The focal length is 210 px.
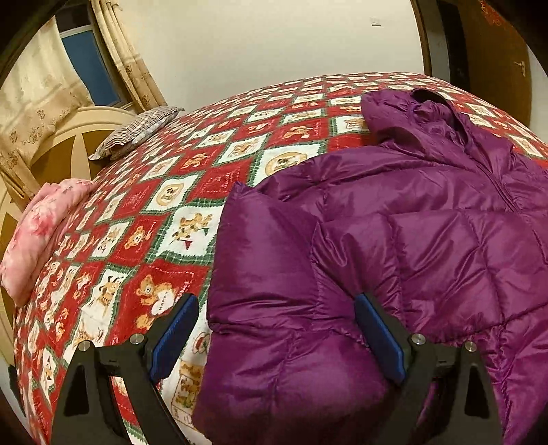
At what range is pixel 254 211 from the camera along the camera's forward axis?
0.410 ft

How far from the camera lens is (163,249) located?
0.677 feet

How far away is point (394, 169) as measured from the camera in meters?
0.14

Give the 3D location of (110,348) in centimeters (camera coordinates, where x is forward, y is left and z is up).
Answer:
(5.5, 6.5, -4.4)

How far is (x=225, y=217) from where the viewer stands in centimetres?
13.3

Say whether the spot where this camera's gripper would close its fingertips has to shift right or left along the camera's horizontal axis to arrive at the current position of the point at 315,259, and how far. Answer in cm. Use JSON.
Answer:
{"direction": "right", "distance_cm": 2.3}

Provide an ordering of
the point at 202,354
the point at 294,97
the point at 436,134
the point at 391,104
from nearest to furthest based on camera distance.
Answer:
the point at 202,354 → the point at 436,134 → the point at 391,104 → the point at 294,97

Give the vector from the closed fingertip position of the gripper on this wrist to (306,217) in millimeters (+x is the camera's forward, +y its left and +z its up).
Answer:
(2, -19, 47)

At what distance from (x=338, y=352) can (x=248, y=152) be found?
0.29 metres

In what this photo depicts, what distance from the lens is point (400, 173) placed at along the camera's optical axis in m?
0.14

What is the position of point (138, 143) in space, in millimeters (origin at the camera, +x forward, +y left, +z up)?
(871, 732, 492)

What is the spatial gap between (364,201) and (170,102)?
2.24 m

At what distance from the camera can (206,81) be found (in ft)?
4.96

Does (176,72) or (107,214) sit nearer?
(107,214)

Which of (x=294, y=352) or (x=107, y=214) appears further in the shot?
(x=107, y=214)

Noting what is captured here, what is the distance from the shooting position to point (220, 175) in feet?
0.92

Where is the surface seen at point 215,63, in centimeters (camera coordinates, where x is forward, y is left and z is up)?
(137.7, 54.4, 156.4)

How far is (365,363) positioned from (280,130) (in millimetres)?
344

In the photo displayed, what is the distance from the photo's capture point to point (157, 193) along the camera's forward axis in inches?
12.18

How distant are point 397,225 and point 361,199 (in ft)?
0.10

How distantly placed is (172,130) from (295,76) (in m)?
1.33

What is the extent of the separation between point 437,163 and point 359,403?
184mm

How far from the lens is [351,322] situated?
9.9 centimetres

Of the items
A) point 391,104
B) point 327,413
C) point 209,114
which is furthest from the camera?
point 209,114

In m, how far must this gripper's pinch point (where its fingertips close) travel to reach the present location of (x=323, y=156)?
0.12

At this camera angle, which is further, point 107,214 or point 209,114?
point 209,114

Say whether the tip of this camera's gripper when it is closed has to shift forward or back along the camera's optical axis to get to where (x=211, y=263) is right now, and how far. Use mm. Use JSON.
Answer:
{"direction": "forward", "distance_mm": 45}
